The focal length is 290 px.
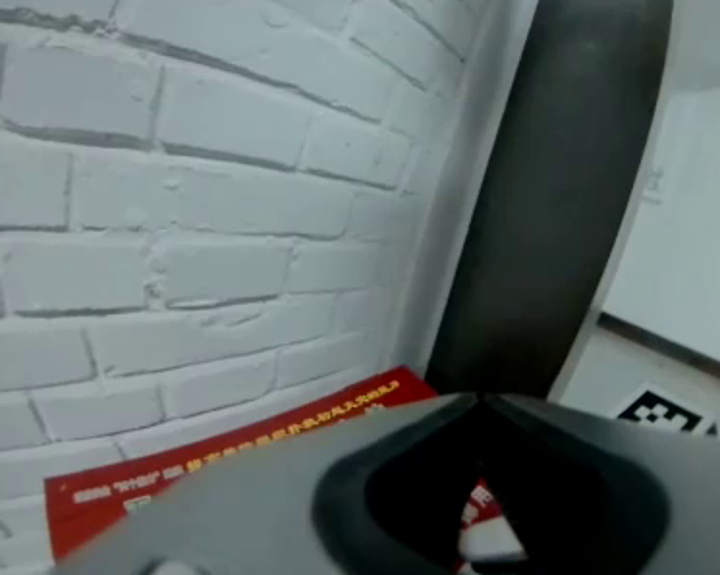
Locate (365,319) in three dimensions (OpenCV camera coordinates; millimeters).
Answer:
(7, 42, 396)

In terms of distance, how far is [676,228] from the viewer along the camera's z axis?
5.235 feet

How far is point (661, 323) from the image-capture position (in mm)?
1796

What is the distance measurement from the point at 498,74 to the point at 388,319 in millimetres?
386

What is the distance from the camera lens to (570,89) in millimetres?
248

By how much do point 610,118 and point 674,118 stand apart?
124.57 inches

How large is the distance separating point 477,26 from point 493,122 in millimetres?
134

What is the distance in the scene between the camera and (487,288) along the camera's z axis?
1.236ft

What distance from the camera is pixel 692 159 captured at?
1353mm

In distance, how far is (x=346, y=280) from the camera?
13.78 inches

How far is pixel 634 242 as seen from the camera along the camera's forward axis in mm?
1948

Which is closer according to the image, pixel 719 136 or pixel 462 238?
pixel 462 238

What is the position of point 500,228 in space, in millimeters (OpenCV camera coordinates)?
(184, -78, 350)

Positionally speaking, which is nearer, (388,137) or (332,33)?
(332,33)

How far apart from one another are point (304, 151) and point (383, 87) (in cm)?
10.5

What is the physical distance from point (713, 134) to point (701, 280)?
1476 mm

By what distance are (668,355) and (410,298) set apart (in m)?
3.083

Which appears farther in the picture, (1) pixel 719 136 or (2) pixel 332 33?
(1) pixel 719 136

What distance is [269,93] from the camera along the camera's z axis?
21.2cm

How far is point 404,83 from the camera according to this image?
10.52 inches

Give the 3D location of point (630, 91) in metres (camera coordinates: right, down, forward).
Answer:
(0.295, -0.230, 0.192)
